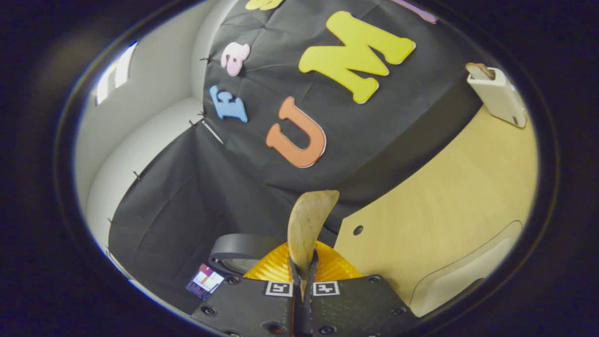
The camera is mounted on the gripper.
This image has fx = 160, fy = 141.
Q1. Work out how far the spot at (325, 179) is from the camera's viewpoint. Use a full sentence.
A1. The distance from the camera to the spot at (325, 179) is 31.6 inches.

Q2. closest to cam between the spot at (247, 147) and the spot at (413, 172)? Use a full sentence.
A2. From the camera's viewpoint, the closer of the spot at (247, 147) and the spot at (413, 172) is the spot at (413, 172).

Q3. In terms of distance from the camera, does the spot at (197, 274) exceed the spot at (173, 127)? (Y/N)
A3. N

Q4. In three-dimensional space, how far apart are the spot at (413, 172) and the spot at (247, 147)? Use a full sentence.
A4. Going straight from the spot at (413, 172) to the spot at (247, 147) covers 35.9 inches.

